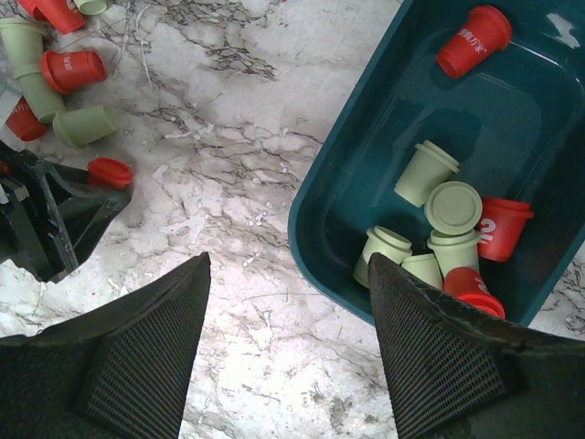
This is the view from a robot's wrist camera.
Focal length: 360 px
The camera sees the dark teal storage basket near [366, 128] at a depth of 28.6 cm.
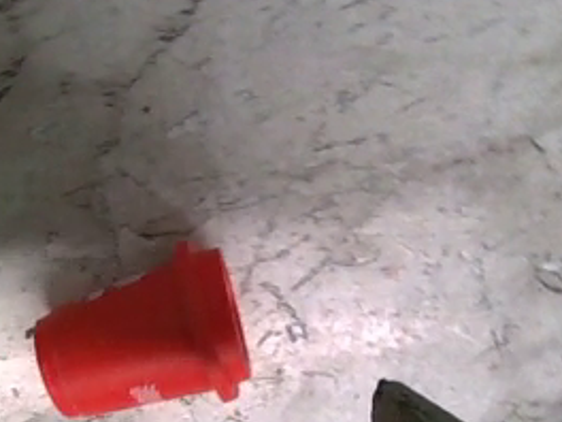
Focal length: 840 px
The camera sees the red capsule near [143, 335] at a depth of 17.2 cm.
